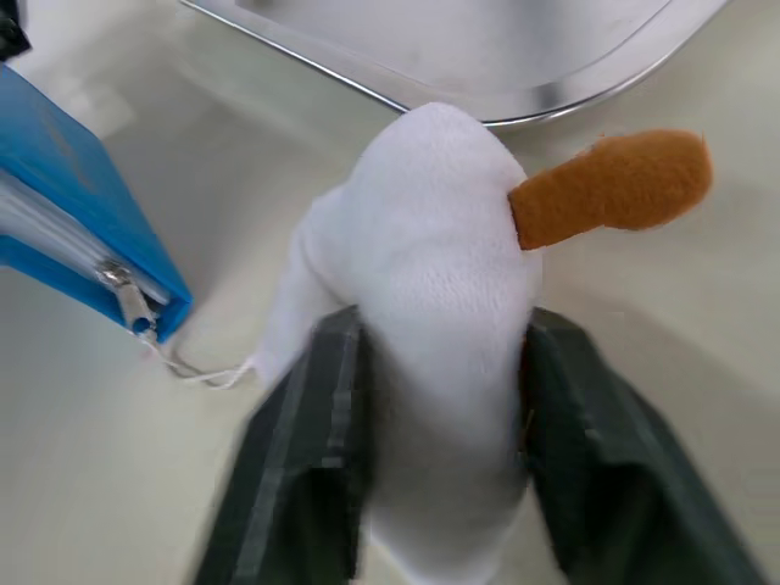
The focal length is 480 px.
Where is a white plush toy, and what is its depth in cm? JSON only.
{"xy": [427, 256], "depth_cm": 7.7}
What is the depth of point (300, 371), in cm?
6.8
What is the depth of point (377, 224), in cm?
8.7
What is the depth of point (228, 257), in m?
0.167
